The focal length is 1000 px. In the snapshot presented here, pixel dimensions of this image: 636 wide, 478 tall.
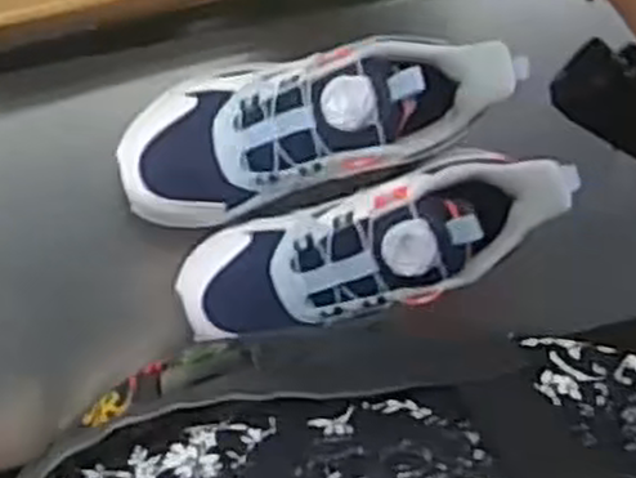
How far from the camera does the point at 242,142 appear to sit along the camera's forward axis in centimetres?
56.4

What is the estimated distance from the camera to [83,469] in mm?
337

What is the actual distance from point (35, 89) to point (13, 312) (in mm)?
151

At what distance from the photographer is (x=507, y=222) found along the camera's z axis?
22.84 inches

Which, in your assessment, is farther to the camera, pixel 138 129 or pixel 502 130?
pixel 502 130

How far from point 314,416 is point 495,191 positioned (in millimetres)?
290

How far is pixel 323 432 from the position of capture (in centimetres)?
32.9

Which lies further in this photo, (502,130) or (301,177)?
(502,130)

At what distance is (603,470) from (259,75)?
34.1 cm

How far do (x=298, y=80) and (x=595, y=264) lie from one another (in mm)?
326

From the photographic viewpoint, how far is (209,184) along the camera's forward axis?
0.569 m

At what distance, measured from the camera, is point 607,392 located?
1.102ft

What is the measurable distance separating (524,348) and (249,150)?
0.251 metres

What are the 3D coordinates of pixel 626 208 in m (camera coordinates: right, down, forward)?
(0.215, -0.022, 0.709)

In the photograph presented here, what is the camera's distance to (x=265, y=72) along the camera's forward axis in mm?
580

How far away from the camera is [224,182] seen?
1.859ft

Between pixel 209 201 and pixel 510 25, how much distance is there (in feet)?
1.092

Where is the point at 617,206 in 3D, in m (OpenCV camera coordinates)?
(0.211, -0.023, 0.717)

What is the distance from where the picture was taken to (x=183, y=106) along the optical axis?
1.889 feet

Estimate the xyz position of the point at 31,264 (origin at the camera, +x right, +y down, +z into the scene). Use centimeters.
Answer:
(-19.2, 1.7, 66.7)
